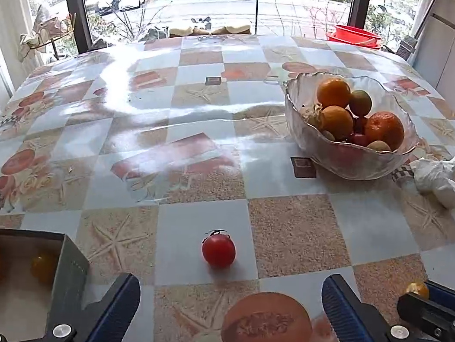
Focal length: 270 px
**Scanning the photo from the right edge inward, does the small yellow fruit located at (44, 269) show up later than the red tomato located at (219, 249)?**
yes

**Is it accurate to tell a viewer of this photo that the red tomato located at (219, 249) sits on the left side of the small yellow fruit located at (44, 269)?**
no

